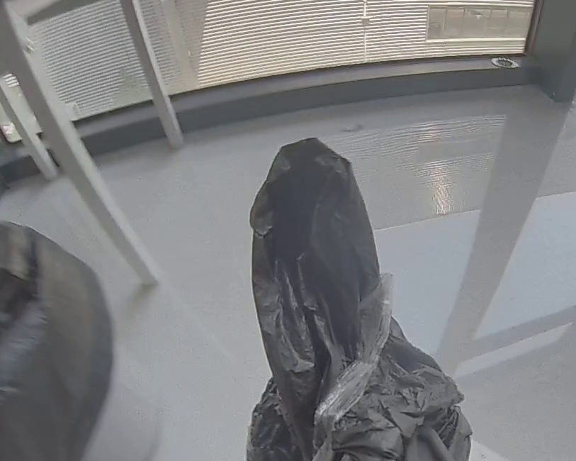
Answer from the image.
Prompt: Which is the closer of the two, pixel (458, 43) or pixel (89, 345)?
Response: Closer: pixel (89, 345)

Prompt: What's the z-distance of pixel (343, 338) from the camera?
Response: About 8.9 centimeters from the camera.

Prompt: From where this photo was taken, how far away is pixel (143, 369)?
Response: I'd say 48.8 centimeters.

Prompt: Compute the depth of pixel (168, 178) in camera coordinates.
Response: Estimated at 77.0 centimeters.

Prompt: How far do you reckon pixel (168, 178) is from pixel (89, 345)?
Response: About 52.3 centimeters apart.

